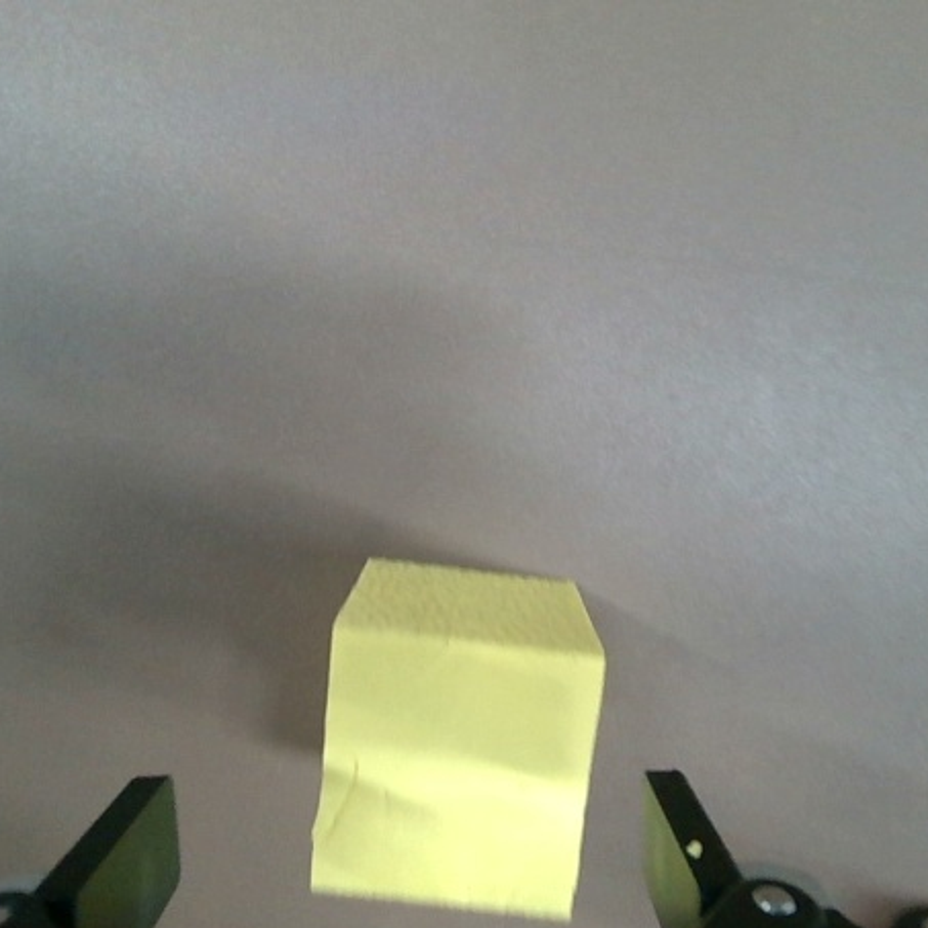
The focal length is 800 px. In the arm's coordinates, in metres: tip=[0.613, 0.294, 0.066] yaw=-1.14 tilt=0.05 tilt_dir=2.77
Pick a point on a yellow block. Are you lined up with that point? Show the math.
Yellow block: at (466, 691)
Where the gripper would land: (417, 749)
Gap right in the image ≈ 0.011 m
Gap up in the image ≈ 0.014 m
Image right, in the arm's axes = (cos(yaw), sin(yaw)) = (cos(-1.14), sin(-1.14)) = (0.418, -0.909)
Image up, in the arm's axes = (-sin(yaw), cos(yaw)) = (0.909, 0.418)
Move = gap right · image right + gap up · image up = 0.011 · (0.418, -0.909) + 0.014 · (0.909, 0.418) = (0.017, -0.004) m
Goal = tip + move = (0.613, 0.294) + (0.017, -0.004) = (0.630, 0.290) m
Distance to move = √(0.017² + (-0.004)²) = 0.017 m
Lined up (within 0.02 m)? 0.017 < 0.02, so yes
